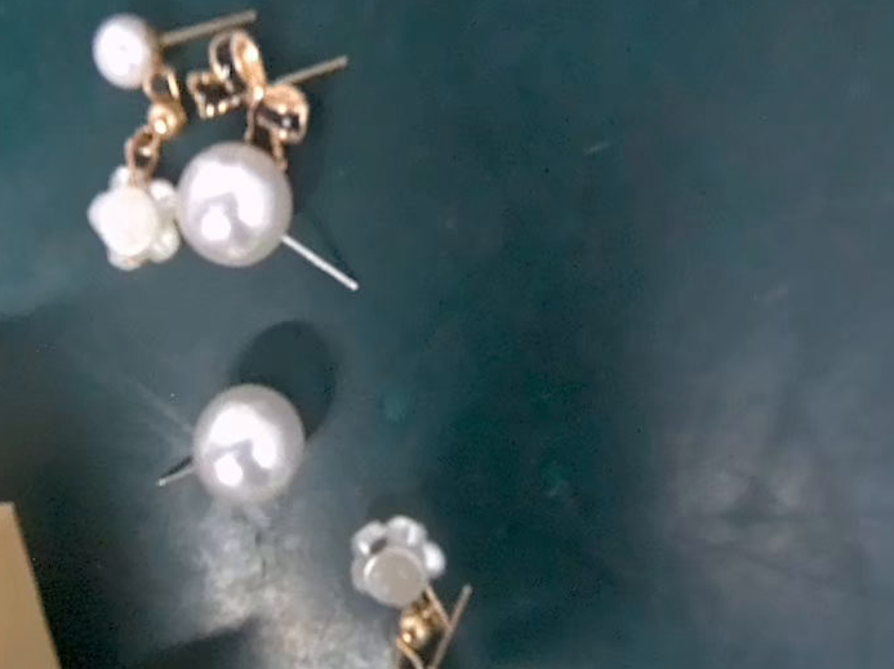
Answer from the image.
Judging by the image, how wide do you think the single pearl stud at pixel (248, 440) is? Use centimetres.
1.6 centimetres
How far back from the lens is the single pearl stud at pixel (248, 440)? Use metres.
0.129 metres
